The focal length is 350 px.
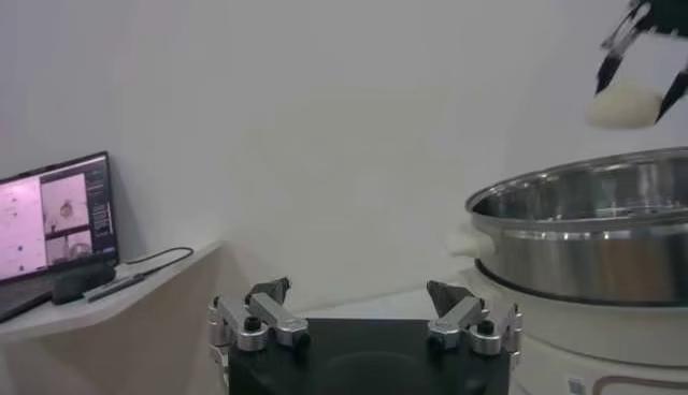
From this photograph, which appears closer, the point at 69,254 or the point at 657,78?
the point at 657,78

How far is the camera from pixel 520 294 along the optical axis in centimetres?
35.3

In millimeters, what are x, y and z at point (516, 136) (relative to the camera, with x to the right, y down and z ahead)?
(333, -121, 686)

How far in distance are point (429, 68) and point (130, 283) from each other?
2.138 feet

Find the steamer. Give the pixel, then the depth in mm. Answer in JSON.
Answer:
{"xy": [581, 237], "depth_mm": 294}

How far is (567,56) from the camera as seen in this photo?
2.141ft

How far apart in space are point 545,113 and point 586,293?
476 mm

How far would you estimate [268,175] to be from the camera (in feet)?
2.514

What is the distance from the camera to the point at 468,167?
2.321 ft

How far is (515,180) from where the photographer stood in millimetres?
502

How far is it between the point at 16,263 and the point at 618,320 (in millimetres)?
1100

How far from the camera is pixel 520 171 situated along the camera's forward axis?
27.27 inches

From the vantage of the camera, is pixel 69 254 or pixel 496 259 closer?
pixel 496 259

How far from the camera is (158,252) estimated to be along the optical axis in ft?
2.644

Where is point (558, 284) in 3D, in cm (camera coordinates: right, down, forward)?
(19.4, 7.8, 32.0)

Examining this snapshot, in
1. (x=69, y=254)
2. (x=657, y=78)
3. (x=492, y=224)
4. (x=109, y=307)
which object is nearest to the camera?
(x=492, y=224)

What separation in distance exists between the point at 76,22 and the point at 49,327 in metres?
0.687

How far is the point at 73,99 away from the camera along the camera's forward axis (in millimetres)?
806
